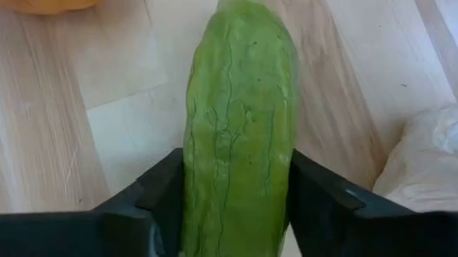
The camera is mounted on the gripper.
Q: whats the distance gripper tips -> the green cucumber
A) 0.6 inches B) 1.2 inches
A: B)
